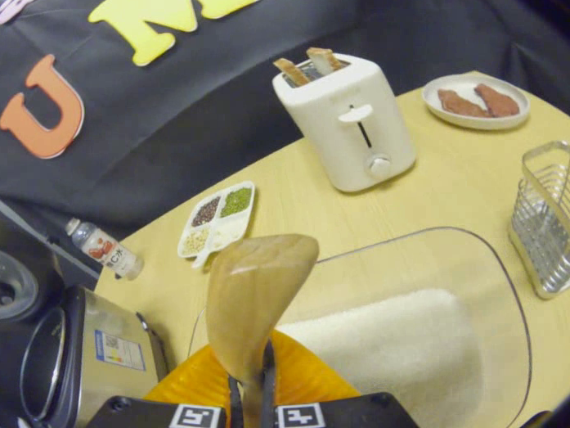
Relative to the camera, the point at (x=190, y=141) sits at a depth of 595 mm.
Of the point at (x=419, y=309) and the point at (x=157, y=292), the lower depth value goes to the point at (x=419, y=309).
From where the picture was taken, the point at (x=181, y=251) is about 450 mm away.
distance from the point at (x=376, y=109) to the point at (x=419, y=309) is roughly 231 mm
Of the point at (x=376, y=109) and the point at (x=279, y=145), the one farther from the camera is the point at (x=279, y=145).
